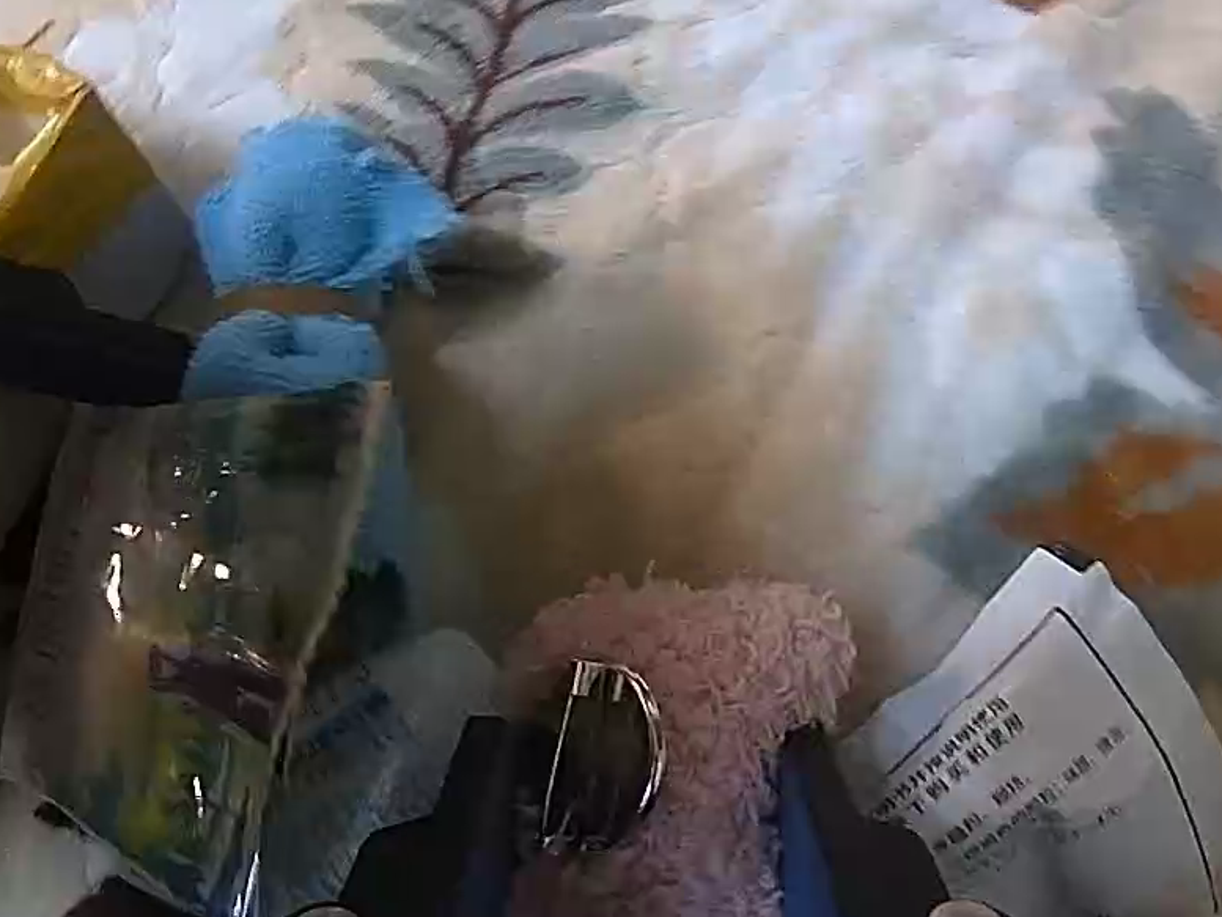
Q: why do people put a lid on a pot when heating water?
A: It keeps heat and steam in so the water boils sooner.
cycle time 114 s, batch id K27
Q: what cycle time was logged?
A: The logged cycle time is 114 s.
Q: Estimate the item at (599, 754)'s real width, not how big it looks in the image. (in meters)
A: 0.014 metres
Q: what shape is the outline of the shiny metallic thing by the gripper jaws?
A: It looks like a D, with one fairly straight side and one curved side.
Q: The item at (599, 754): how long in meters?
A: 0.023 metres
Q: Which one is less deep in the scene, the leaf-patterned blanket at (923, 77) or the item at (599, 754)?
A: the item at (599, 754)
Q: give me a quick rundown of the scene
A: A gripper is over a pale printed fabric with a fuzzy pink item and a shiny metallic object at its jaws. Clear plastic packaging, a bunched blue item and something yellow are on the left. A white piece with printed Chinese text is at the lower right.
